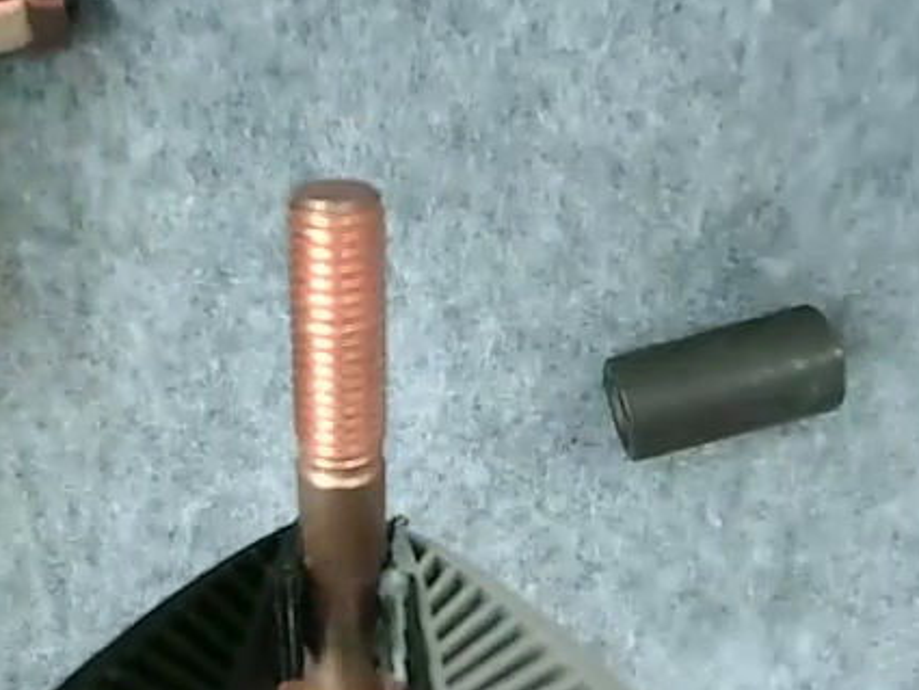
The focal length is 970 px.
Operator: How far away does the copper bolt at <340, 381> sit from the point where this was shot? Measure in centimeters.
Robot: 11 centimeters
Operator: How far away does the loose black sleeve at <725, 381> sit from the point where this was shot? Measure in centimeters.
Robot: 15 centimeters
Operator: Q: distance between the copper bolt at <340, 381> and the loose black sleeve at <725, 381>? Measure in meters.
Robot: 0.08 meters
